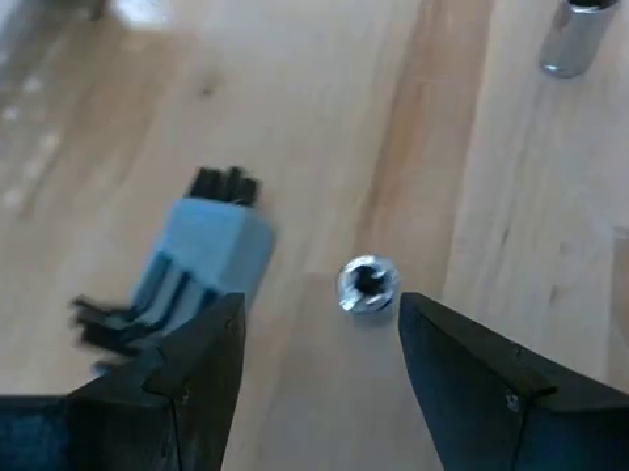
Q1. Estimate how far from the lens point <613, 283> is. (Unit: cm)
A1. Point <613, 283> has a depth from the camera of 12.5 cm.

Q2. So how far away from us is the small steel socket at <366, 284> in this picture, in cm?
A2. Relative to the camera, the small steel socket at <366, 284> sits at a depth of 12.0 cm.

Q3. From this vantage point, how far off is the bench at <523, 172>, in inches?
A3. The bench at <523, 172> appears at a camera distance of 5.6 in.

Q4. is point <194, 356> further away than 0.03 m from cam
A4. yep

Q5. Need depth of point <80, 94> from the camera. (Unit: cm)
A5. Seen from the camera, point <80, 94> lies at a depth of 20.4 cm.

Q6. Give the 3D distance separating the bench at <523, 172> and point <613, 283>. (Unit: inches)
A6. Point <613, 283> lies at a distance from the bench at <523, 172> of about 1.7 in.

